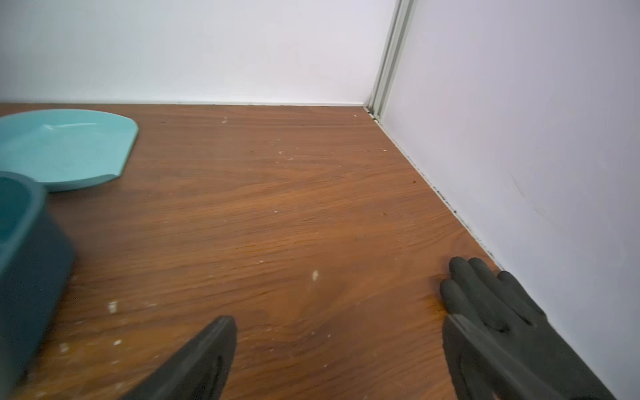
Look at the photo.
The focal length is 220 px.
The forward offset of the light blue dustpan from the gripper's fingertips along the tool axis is 23.0 centimeters.
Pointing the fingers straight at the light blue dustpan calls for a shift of 34.7 centimeters to the left and 1.3 centimeters up.
